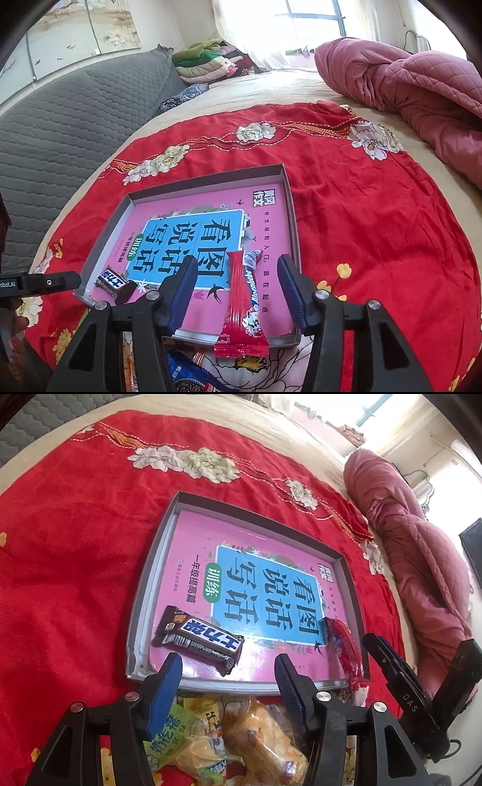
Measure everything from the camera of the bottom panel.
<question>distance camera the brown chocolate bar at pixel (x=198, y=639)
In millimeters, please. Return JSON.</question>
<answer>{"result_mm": 165}</answer>
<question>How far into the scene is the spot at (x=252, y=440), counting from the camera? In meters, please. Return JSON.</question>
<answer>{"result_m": 0.466}</answer>
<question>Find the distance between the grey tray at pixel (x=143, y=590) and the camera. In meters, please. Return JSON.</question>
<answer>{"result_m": 0.165}</answer>
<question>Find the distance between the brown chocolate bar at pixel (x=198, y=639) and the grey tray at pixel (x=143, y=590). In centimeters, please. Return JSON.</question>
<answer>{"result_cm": 6.6}</answer>
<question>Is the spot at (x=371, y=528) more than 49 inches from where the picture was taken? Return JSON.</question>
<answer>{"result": false}</answer>
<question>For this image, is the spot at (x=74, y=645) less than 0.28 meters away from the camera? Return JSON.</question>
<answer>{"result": true}</answer>
